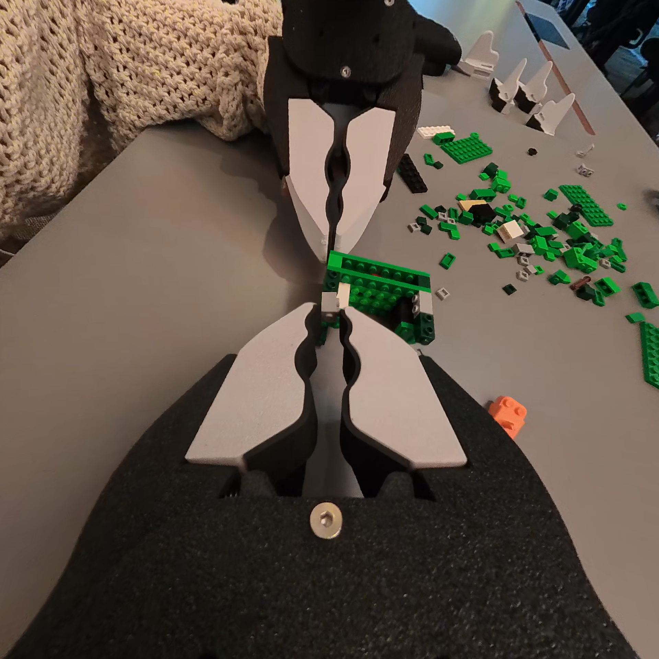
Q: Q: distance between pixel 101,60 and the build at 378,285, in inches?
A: 10.6 in
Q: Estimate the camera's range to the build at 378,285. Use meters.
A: 0.167 m
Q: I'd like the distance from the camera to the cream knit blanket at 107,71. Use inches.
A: 8.3 in
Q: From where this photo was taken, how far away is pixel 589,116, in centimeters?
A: 55.6 cm
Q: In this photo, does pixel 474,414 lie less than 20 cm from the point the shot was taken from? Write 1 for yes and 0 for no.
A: 1
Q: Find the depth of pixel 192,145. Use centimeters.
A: 23.4 cm
